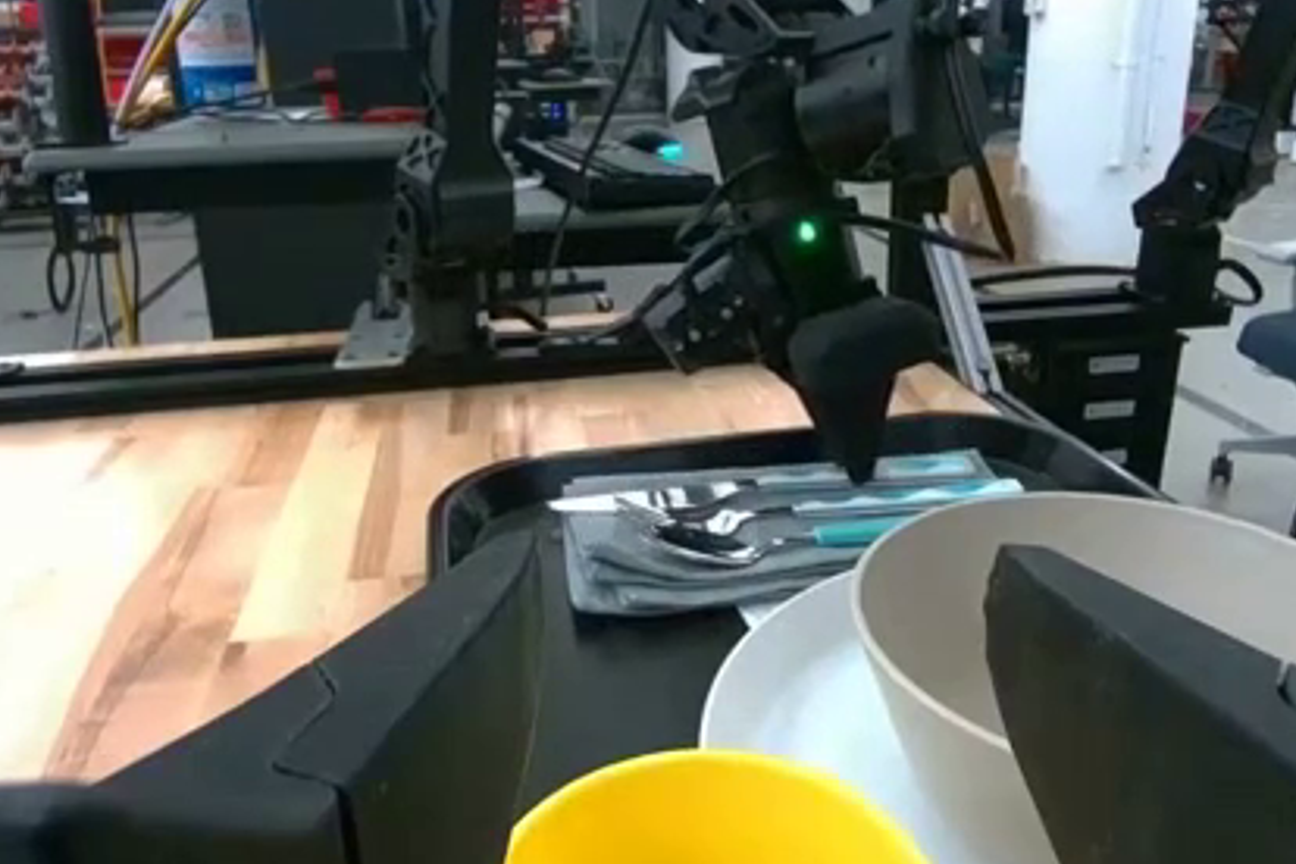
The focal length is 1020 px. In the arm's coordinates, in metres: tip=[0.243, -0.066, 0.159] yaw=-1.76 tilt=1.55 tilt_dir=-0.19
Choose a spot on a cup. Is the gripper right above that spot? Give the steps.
Cup: at (727, 862)
Where the gripper would land: below the picture
Offset right in the picture: about -0.001 m
Offset up in the picture: about 0.091 m
Picture right, in the arm's axes = (cos(yaw), sin(yaw)) = (cos(-1.76), sin(-1.76)) = (-0.188, -0.982)
Picture up, in the arm's axes = (-sin(yaw), cos(yaw)) = (0.982, -0.188)
Move = offset right * picture right + offset up * picture up = -0.001 * (-0.188, -0.982) + 0.091 * (0.982, -0.188) = (0.090, -0.016) m
Target = tip + move = (0.243, -0.066) + (0.090, -0.016) = (0.333, -0.082) m
Length of the move = sqrt(0.090^2 + (-0.016)^2) = 0.091 m
Lined up (within 0.02 m)? 0.091 >= 0.02, so no
